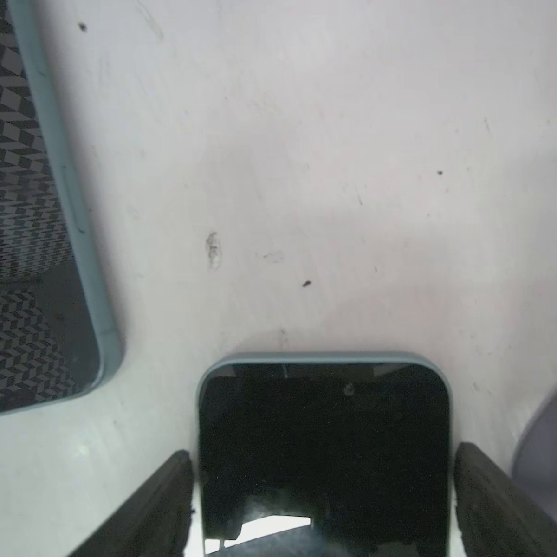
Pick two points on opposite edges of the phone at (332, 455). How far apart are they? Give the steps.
Physical size ≈ 7.2 cm
Edges: (198, 455), (450, 455)
Size in the image = 450 − 198 = 252 px
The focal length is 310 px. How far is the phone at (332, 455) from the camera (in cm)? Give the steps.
Depth = focal length × physical size ÷ size in the image = 310 × 7.2 ÷ 252 = 8.9 cm
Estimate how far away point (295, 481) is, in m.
0.090
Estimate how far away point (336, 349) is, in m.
0.095
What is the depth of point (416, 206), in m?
0.092
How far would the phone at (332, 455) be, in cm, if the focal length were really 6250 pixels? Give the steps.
Depth = focal length × physical size ÷ size in the image = 6250 × 7.2 ÷ 252 = 178.6 cm
